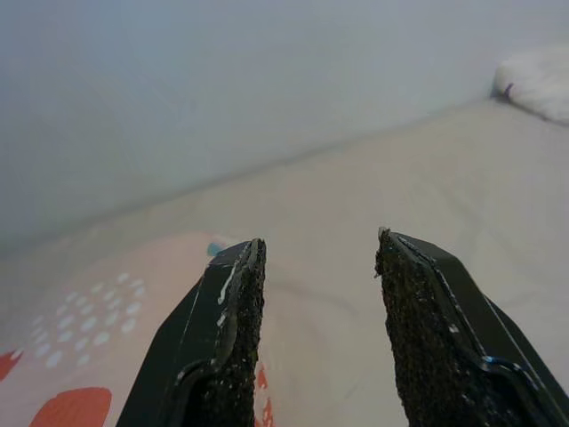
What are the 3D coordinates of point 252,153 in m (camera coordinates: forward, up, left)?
(0.821, 0.137, 0.080)

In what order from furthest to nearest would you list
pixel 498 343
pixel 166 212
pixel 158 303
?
pixel 166 212, pixel 158 303, pixel 498 343

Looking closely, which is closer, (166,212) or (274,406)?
(274,406)

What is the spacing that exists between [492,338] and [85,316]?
0.37 meters

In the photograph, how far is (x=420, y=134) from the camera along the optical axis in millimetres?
829

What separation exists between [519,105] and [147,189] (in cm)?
87.9

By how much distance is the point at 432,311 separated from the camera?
2.80 inches

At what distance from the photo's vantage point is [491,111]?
2.797ft

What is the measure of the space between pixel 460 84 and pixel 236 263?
95.7 centimetres

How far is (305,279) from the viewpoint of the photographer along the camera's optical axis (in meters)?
0.54

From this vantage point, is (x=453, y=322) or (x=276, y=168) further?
(x=276, y=168)

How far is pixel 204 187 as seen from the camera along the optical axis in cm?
81.8

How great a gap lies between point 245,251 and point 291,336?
0.40m

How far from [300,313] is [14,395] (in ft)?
1.03

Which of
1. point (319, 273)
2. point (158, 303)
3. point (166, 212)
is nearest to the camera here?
point (158, 303)

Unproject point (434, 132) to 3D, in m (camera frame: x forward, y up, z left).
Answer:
(0.826, 0.188, -0.335)

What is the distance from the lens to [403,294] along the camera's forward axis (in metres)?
0.09

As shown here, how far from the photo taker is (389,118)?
34.07 inches

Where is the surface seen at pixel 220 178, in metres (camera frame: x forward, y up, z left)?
(0.828, 0.082, 0.152)

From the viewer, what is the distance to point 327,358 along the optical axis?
43.8 centimetres

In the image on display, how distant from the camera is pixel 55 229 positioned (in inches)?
31.79

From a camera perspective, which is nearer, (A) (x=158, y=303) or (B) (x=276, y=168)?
(A) (x=158, y=303)

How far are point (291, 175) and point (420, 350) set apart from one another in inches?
28.57
